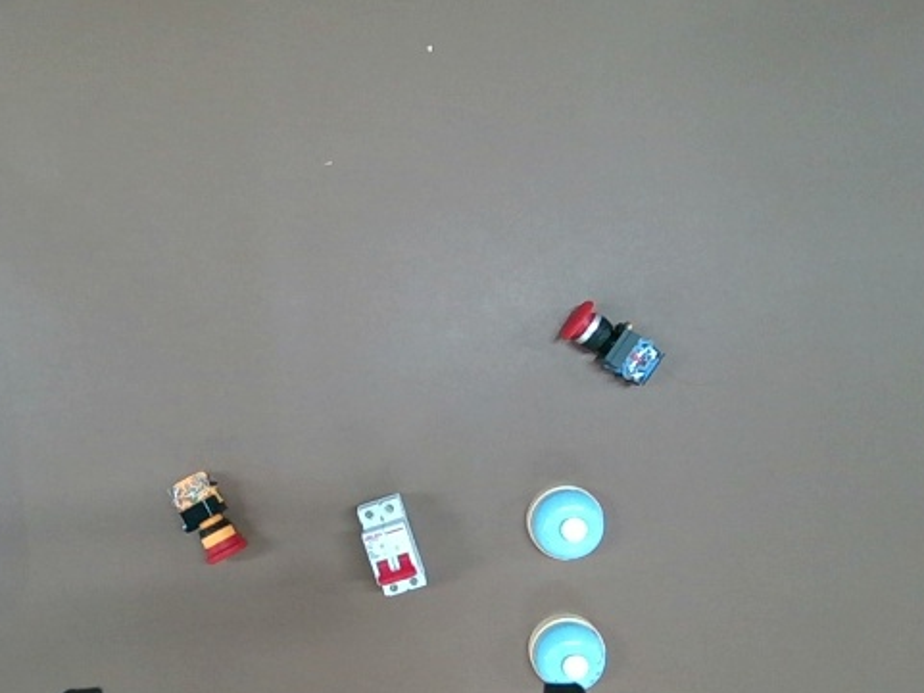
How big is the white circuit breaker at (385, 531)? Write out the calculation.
Real span ≈ 7.7 cm
Endpoints: (375, 499), (404, 590)
Span in pixels = √((404 - 375)² + (590 - 499)²) = 96 px
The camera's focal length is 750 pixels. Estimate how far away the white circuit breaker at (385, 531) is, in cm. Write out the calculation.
Distance from the camera = focal length × real span / span in pixels = 750 × 7.7 / 96 = 60.2 cm
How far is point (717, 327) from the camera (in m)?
0.626
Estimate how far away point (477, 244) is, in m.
0.632
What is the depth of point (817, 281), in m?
0.618
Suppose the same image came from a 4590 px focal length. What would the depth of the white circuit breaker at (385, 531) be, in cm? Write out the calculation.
Distance from the camera = focal length × real span / span in pixels = 4590 × 7.7 / 96 = 368.2 cm
